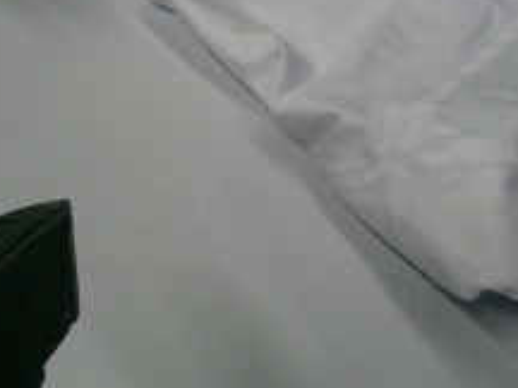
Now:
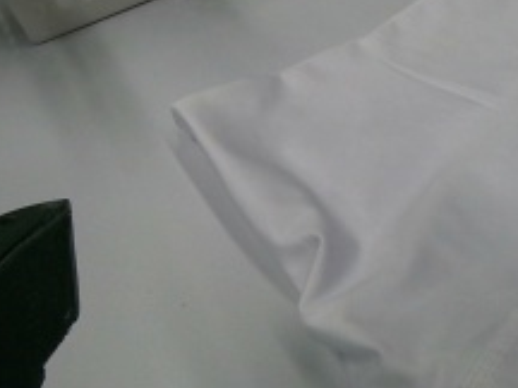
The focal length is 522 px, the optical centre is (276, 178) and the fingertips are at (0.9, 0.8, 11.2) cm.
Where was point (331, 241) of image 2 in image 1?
[290, 55]
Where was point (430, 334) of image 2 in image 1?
[378, 100]
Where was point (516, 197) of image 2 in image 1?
[444, 18]
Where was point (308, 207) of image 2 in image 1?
[268, 33]
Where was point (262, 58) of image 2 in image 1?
out of view
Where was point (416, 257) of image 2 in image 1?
[363, 60]
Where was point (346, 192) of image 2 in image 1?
[300, 31]
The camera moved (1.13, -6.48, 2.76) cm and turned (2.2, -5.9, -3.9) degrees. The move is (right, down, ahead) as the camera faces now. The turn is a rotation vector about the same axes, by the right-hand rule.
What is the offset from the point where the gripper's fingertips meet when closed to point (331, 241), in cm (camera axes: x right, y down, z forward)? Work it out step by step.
In image 1: (290, 55)
Lens distortion: small
With the camera's turn undone = (290, 55) rotated by (-2.2, 5.9, 3.9) degrees = (351, 78)
Shift in y = 78 - 241 = -163 px
Pixels from centre = 78 - 178 = -100 px
Depth = (focal length * move down - pixels from centre * move ahead) / shift = (522 * (-6.48) - (-100) * 2.76) / (-163) = (-3382.56 - (-276)) / (-163) = -3106.56 / (-163) = 19.1 cm
Right of the camera = (x - centre x) * depth / focal length = (331 - 276) * 19.1 / 522 = 2.0 cm
Down from the camera = (y - centre y) * depth / focal length = (241 - 178) * 19.1 / 522 = 2.3 cm
From the fingertips = (right, down, depth) - fingertips = (2.0, 2.3, 19.1) - (0.9, 0.8, 11.2) = (1.1, 1.5, 7.9) cm
If I closed now, would that point be between the fingertips? no
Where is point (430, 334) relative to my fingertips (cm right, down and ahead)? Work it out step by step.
In image 1: (378, 100)
Lens distortion: small
With the camera's turn undone = (378, 100) rotated by (-2.2, 5.9, 3.9) degrees = (439, 128)
Shift in y = 128 - 334 = -206 px
Pixels from centre = 128 - 178 = -50 px
Depth = (focal length * move down - pixels from centre * move ahead) / shift = (522 * (-6.48) - (-50) * 2.76) / (-206) = (-3382.56 - (-138)) / (-206) = -3244.56 / (-206) = 15.8 cm
Right of the camera = (x - centre x) * depth / focal length = (430 - 276) * 15.8 / 522 = 4.7 cm
Down from the camera = (y - centre y) * depth / focal length = (334 - 178) * 15.8 / 522 = 4.7 cm
From the fingertips = (right, down, depth) - fingertips = (4.7, 4.7, 15.8) - (0.9, 0.8, 11.2) = (3.8, 3.9, 4.6) cm
If I closed now, would that point be between the fingertips? no
